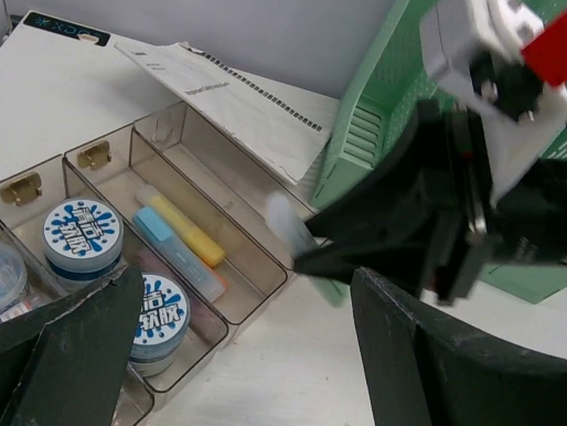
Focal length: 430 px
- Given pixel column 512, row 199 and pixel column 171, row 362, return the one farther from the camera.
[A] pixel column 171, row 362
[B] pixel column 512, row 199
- A
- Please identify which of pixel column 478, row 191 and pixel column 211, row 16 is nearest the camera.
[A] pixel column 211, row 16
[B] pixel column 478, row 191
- B
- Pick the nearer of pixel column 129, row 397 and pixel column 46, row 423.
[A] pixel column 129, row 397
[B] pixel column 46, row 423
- B
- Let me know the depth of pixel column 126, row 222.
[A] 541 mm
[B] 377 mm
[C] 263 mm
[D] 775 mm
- B
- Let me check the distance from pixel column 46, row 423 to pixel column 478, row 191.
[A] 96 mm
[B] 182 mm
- B
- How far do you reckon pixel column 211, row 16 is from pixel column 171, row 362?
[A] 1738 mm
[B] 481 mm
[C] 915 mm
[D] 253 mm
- B
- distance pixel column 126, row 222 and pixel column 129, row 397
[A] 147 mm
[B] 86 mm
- A
